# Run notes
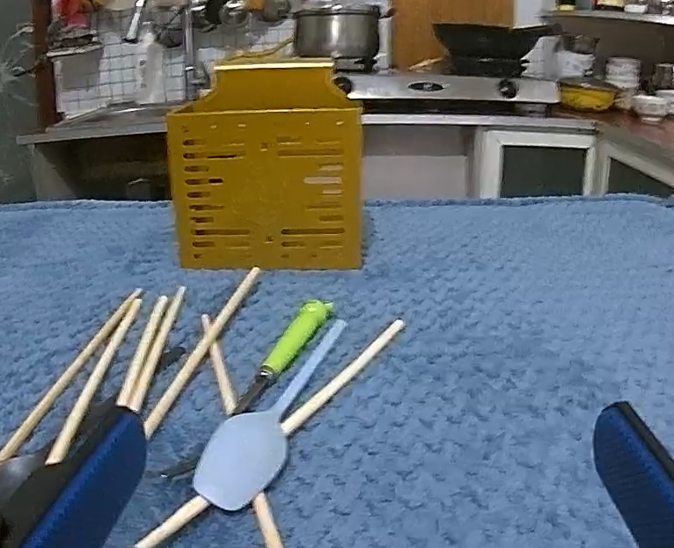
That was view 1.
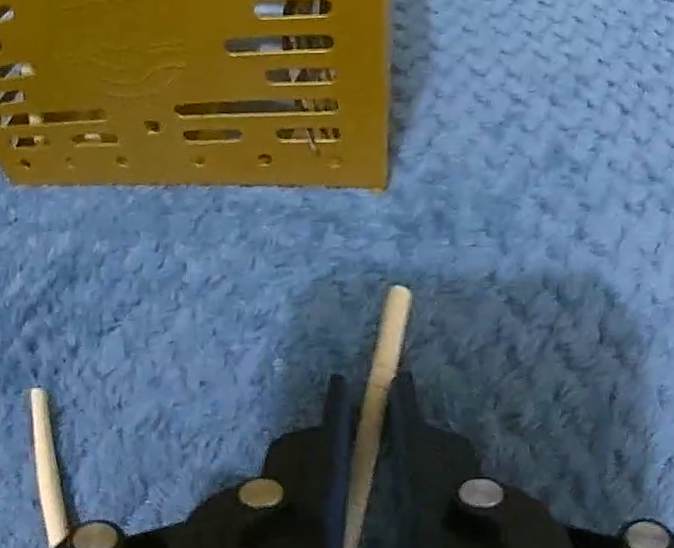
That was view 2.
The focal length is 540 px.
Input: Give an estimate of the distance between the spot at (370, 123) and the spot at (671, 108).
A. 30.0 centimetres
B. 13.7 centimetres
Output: B
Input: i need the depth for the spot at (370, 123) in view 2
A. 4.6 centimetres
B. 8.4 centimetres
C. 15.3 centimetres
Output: C
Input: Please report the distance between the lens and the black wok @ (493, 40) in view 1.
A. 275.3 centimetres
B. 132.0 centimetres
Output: B
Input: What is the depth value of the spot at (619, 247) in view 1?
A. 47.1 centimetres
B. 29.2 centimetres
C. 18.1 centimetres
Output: A
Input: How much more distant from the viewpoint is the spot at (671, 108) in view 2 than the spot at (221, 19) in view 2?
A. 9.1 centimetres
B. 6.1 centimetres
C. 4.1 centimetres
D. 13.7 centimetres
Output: B
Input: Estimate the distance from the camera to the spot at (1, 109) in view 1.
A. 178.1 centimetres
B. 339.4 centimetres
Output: A
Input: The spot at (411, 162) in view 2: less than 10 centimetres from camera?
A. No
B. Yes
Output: A
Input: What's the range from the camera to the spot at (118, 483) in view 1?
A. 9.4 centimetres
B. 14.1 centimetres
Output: A
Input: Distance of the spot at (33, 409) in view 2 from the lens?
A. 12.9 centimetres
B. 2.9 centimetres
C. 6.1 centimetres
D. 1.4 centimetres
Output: A
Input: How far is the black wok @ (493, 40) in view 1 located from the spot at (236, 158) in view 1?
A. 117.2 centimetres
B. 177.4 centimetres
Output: A
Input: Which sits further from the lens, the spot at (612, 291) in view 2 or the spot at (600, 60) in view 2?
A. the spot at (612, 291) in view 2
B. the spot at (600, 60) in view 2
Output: B
